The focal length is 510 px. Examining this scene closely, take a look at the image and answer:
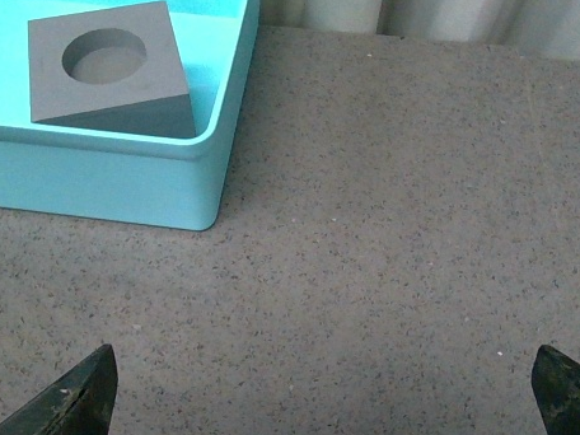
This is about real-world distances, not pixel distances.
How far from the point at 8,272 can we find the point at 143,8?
7.61 inches

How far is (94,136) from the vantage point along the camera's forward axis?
251mm

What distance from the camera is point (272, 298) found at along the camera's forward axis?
0.317 metres

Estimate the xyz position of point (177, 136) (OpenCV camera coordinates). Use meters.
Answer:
(-0.071, -0.051, 0.320)

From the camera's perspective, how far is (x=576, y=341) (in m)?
0.313

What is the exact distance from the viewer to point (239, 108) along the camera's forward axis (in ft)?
1.315

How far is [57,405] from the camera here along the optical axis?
0.076 metres

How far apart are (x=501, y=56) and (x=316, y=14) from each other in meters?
0.168

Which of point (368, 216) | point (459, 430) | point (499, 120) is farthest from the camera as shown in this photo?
point (499, 120)

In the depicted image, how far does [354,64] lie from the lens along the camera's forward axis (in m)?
0.440

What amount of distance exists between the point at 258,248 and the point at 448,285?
0.125 m

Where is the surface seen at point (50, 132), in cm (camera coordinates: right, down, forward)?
(-12.0, -4.2, 25.2)

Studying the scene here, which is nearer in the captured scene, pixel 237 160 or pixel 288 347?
pixel 288 347

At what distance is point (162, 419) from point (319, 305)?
0.375 feet

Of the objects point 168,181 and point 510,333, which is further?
point 510,333

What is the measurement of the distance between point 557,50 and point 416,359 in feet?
1.149

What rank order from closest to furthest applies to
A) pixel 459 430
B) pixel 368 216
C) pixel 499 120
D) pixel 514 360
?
pixel 459 430, pixel 514 360, pixel 368 216, pixel 499 120

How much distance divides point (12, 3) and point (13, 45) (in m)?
0.057

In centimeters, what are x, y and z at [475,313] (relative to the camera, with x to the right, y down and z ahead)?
(11.6, 6.1, 31.9)

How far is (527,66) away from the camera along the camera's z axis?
0.450 m

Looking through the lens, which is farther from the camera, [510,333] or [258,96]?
[258,96]

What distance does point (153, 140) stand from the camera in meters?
0.251

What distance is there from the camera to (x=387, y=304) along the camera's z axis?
31.8 centimetres
